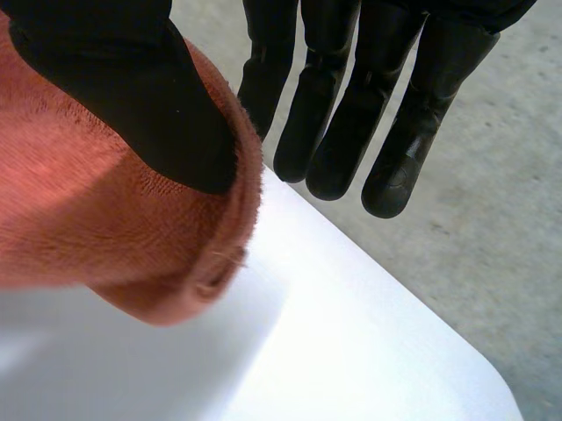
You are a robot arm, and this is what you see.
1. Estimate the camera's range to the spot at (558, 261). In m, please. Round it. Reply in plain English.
0.49 metres or so.
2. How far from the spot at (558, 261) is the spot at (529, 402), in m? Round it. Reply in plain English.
Looks like 0.24 metres.
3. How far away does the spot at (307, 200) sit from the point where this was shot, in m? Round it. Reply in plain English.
0.59 metres from the camera.
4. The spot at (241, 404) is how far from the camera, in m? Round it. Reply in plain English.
The depth is 0.21 metres.
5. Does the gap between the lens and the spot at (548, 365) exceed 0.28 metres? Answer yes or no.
yes
